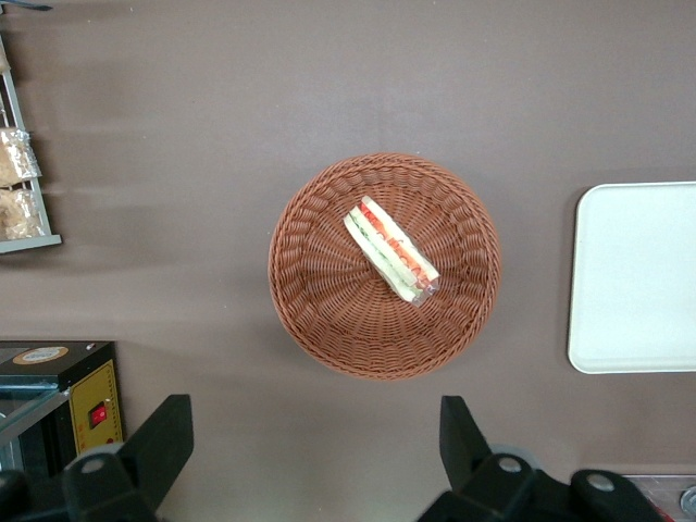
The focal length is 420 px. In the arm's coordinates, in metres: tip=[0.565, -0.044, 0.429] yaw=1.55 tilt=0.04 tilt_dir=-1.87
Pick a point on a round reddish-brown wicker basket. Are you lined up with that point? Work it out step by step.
Round reddish-brown wicker basket: pixel (315, 305)
Where the gripper would land: (353, 258)
Error right in the image: about -0.054 m
Error up in the image: about -0.066 m
Image right, in the arm's axes = (cos(yaw), sin(yaw)) = (cos(1.55), sin(1.55)) = (0.021, 1.000)
Image up, in the arm's axes = (-sin(yaw), cos(yaw)) = (-1.000, 0.021)
Move = error right * image right + error up * image up = -0.054 * (0.021, 1.000) + (-0.066) * (-1.000, 0.021) = (0.065, -0.055) m
Target = tip + move = (0.565, -0.044) + (0.065, -0.055) = (0.630, -0.099) m
Distance to move = sqrt(0.065^2 + (-0.055)^2) = 0.085 m
Lined up (within 0.02 m)? 0.085 >= 0.02, so no
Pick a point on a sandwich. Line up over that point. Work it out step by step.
Sandwich: pixel (392, 249)
Where the gripper would land: (353, 258)
Error right in the image: about 0.048 m
Error up in the image: about 0.021 m
Image right, in the arm's axes = (cos(yaw), sin(yaw)) = (cos(1.55), sin(1.55)) = (0.021, 1.000)
Image up, in the arm's axes = (-sin(yaw), cos(yaw)) = (-1.000, 0.021)
Move = error right * image right + error up * image up = 0.048 * (0.021, 1.000) + 0.021 * (-1.000, 0.021) = (-0.020, 0.048) m
Target = tip + move = (0.565, -0.044) + (-0.020, 0.048) = (0.545, 0.004) m
Distance to move = sqrt((-0.020)^2 + 0.048^2) = 0.052 m
Lined up before the move (within 0.02 m)? 0.052 >= 0.02, so no
